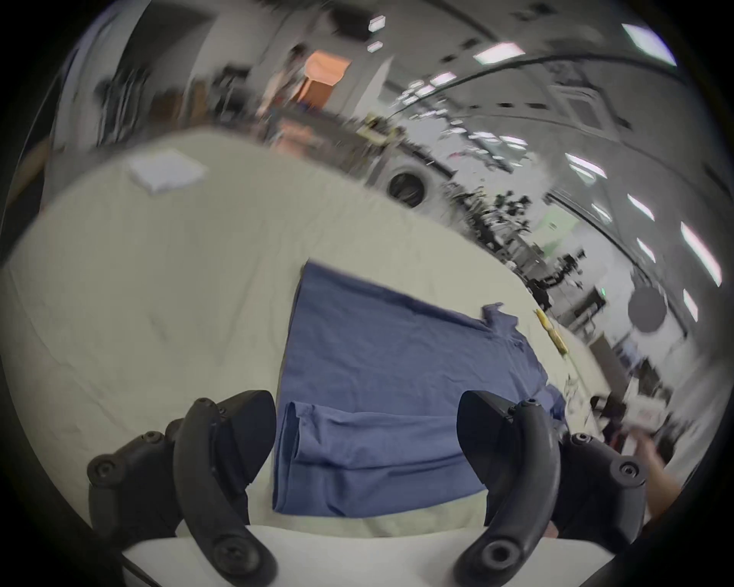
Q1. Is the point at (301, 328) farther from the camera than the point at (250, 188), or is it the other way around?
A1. the point at (250, 188)

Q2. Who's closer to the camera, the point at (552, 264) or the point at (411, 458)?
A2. the point at (411, 458)

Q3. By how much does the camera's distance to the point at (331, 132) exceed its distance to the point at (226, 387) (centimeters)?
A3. 111.0 cm

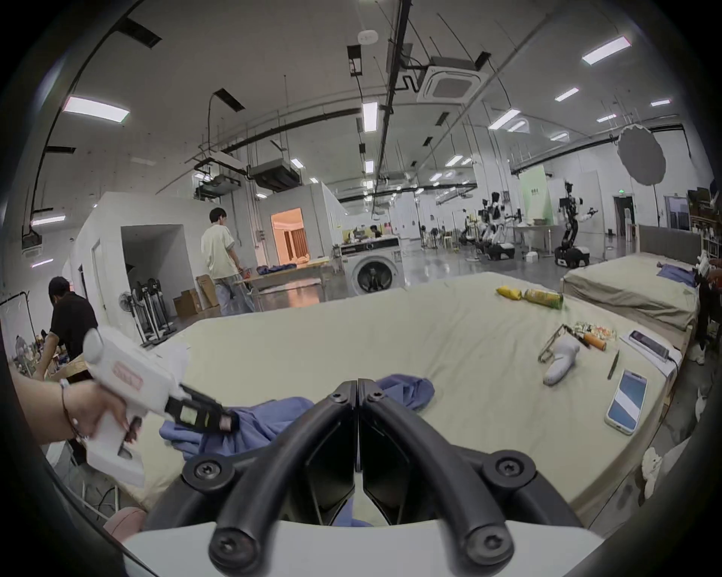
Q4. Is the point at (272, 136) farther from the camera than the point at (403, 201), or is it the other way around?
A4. the point at (403, 201)

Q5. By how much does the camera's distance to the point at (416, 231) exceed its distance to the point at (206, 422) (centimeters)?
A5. 780.0 cm

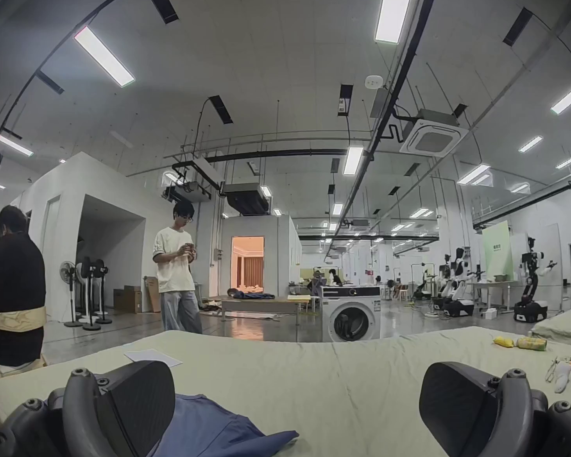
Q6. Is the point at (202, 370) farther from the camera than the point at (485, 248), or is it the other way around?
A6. the point at (485, 248)

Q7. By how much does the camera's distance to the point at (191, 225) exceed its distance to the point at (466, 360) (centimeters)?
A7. 631.5 cm

